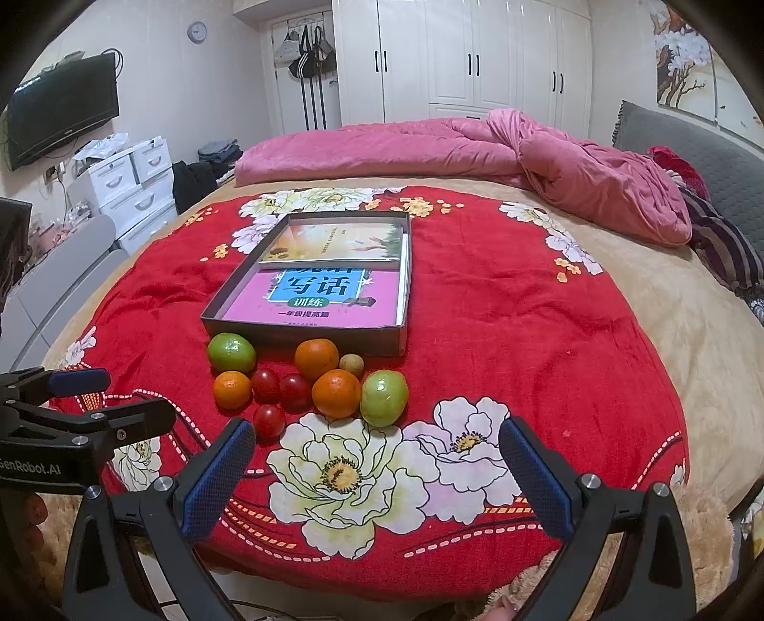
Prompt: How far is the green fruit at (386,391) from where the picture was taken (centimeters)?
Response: 22.3 cm from the camera.

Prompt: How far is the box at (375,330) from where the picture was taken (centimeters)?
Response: 26.2 cm from the camera.

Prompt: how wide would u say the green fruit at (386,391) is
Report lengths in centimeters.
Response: I'd say 3.6 cm.

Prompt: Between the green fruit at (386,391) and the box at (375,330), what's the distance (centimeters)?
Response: Just about 6.2 cm.

